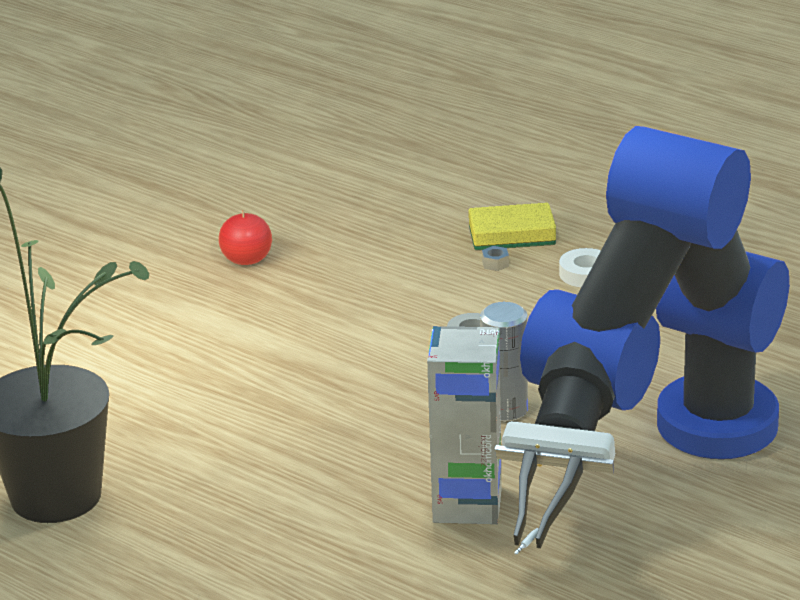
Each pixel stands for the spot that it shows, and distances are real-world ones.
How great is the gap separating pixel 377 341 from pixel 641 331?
0.494 meters

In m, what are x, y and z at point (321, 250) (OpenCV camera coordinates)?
(-0.102, -0.064, 3.040)

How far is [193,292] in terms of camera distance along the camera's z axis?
295.8 cm

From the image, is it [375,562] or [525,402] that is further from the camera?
[525,402]

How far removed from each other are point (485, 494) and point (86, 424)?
430 mm

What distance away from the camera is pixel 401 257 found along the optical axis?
3.017 metres

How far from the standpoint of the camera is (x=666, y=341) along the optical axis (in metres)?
2.817

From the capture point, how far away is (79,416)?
8.151ft

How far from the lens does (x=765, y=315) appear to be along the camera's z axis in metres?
2.533

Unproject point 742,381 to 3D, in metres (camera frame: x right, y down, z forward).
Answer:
(0.379, 0.090, 2.584)

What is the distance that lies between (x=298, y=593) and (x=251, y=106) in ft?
3.831

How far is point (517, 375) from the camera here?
2.645m

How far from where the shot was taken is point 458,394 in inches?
95.54

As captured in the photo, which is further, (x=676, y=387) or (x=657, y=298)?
(x=676, y=387)

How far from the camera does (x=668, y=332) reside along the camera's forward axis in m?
2.835

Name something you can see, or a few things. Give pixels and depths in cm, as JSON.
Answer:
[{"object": "box", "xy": [464, 424], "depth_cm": 244.5}, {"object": "sponge", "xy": [512, 226], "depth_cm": 302.2}]

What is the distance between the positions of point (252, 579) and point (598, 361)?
426 mm
